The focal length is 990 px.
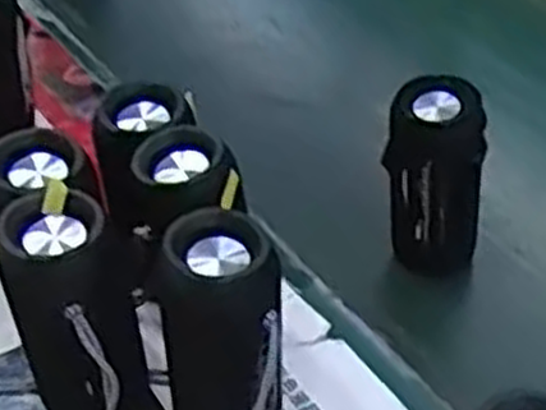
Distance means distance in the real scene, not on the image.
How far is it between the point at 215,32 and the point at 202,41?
20 millimetres

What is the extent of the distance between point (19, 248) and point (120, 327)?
77 millimetres

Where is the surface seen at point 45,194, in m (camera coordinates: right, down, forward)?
(-0.125, -0.005, 0.570)

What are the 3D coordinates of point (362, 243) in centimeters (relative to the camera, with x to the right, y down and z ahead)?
(13.2, 5.7, 145.9)

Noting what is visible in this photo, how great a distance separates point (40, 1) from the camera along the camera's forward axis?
1.152 m

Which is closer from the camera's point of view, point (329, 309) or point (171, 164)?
point (171, 164)

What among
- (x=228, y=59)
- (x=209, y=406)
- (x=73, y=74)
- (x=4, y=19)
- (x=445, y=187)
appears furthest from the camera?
(x=228, y=59)

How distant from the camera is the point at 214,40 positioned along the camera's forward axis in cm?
121.3

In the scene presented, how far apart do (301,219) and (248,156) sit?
0.481ft

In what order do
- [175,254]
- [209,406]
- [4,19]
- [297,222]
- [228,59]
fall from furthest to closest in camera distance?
[297,222] → [228,59] → [4,19] → [209,406] → [175,254]

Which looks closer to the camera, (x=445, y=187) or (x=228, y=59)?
(x=445, y=187)

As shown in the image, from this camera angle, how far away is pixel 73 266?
547 mm

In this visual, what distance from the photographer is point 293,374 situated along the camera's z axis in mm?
652

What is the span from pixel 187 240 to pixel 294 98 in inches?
30.11

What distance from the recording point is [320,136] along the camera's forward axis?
52.62 inches

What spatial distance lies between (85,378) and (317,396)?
148 mm

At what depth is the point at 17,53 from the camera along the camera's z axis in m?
0.841

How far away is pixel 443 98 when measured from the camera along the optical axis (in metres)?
0.682

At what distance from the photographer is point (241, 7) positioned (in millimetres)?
1227

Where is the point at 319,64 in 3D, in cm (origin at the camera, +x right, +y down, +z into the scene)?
(6.0, -17.9, 127.3)

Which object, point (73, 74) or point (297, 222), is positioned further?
point (297, 222)

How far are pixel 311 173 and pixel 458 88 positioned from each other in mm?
683

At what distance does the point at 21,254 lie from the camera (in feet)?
1.804
